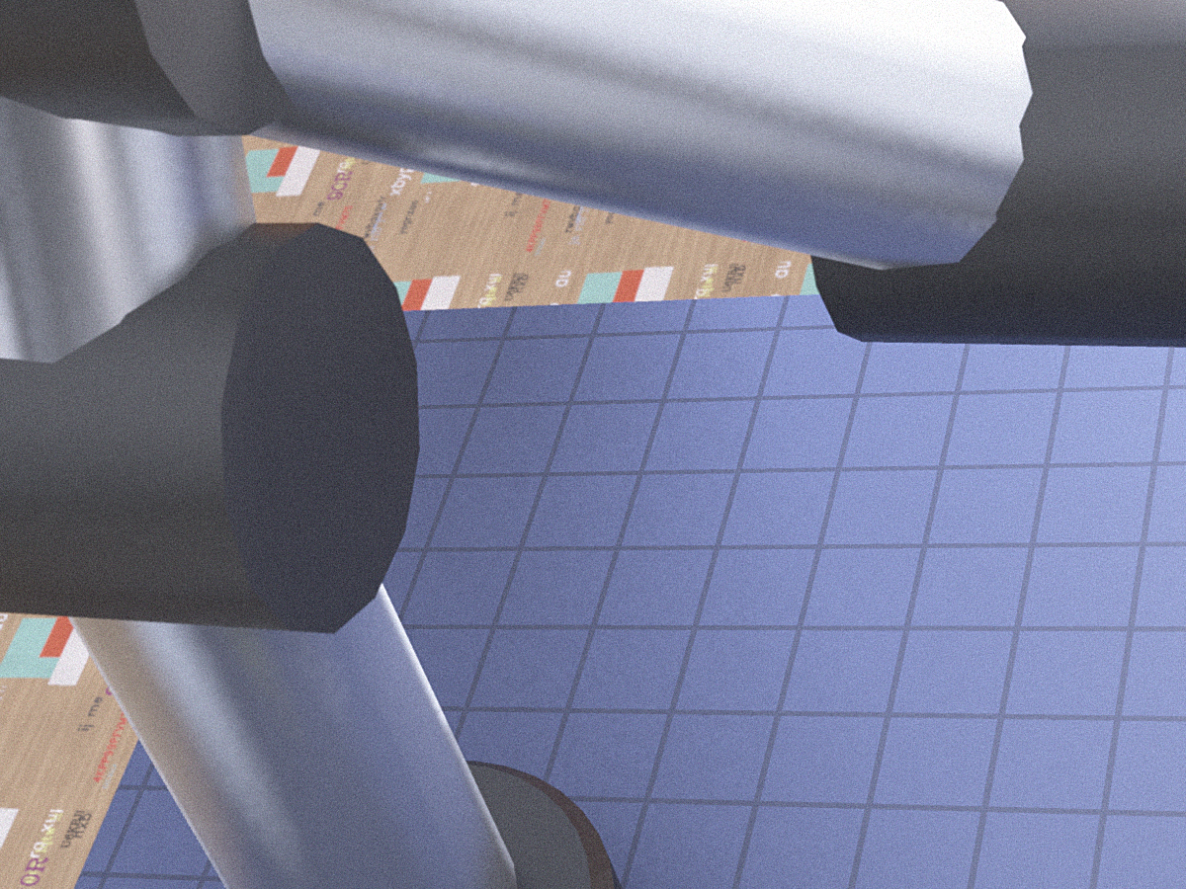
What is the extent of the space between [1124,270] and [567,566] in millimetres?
231

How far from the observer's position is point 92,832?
187.6 centimetres

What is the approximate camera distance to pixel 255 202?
7.637ft

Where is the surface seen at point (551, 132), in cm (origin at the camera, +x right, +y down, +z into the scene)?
(-0.7, -5.3, 49.2)

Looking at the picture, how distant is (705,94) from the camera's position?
0.495m

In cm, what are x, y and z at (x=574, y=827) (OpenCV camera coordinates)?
(-0.4, 8.1, 61.1)

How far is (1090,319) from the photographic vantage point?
534 mm

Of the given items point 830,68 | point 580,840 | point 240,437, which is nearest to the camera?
point 240,437

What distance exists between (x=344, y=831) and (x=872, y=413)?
231 millimetres

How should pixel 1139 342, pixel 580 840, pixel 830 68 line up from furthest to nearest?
pixel 580 840, pixel 1139 342, pixel 830 68

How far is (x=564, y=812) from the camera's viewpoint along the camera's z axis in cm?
61.5

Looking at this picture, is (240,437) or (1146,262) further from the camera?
(1146,262)

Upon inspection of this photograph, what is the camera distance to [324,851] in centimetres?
54.8

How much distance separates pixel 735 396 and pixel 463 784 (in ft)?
0.660

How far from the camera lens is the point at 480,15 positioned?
1.569ft

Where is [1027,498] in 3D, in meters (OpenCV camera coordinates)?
(0.104, 0.013, 0.693)

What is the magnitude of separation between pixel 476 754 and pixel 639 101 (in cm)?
23.4

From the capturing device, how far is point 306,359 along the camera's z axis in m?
0.485

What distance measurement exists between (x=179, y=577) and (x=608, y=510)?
0.867 feet

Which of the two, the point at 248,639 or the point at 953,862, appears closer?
the point at 248,639

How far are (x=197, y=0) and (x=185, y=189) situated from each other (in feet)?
0.119

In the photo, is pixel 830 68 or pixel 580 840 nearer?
pixel 830 68

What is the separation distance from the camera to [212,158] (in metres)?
0.477
